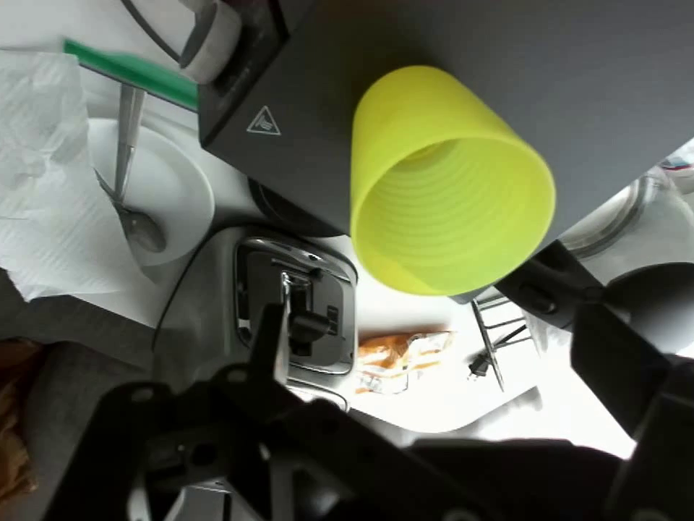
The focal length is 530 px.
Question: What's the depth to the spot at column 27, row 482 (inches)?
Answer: 43.1 inches

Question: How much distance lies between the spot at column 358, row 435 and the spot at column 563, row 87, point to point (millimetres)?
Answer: 230 millimetres

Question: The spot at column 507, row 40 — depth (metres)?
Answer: 0.243 metres

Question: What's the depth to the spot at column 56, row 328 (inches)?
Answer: 49.2 inches

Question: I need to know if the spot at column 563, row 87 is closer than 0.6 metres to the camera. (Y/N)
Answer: Y

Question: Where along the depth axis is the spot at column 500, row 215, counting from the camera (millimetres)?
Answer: 220 millimetres

